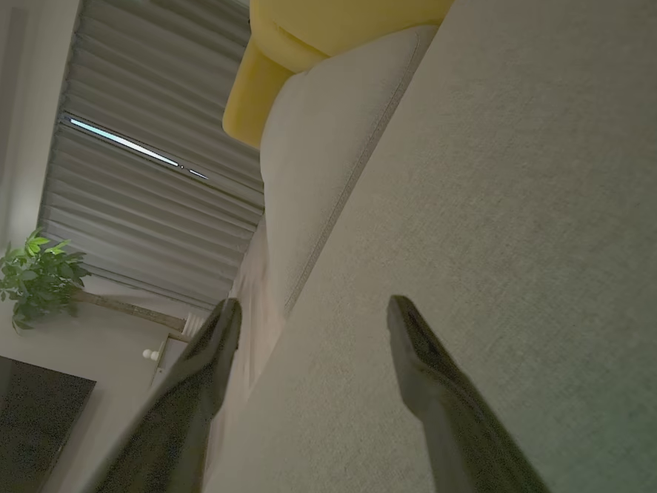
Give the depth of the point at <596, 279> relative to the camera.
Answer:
5.5 inches.
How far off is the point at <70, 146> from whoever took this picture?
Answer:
133.4 inches.
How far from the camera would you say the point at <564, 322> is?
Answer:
5.7 inches.
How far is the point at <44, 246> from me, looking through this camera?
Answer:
119.3 inches.
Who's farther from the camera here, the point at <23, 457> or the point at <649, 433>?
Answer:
The point at <23, 457>.
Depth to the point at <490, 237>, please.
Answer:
7.6 inches.
